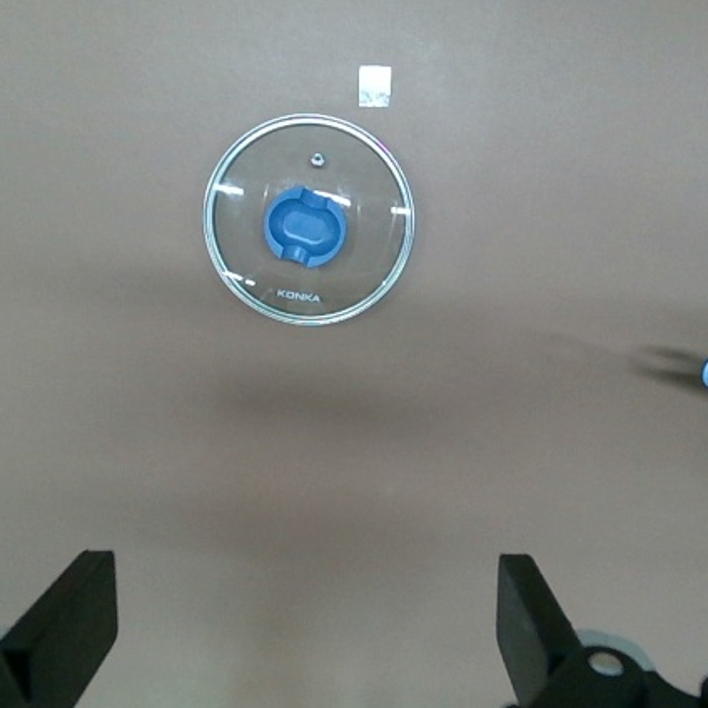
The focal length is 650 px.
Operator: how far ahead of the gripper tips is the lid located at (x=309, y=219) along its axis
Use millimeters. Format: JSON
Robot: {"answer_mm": 360}
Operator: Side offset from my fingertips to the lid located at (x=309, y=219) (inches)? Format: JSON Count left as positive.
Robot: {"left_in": 0.9}
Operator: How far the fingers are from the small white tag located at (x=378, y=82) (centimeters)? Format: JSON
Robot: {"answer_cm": 42.3}
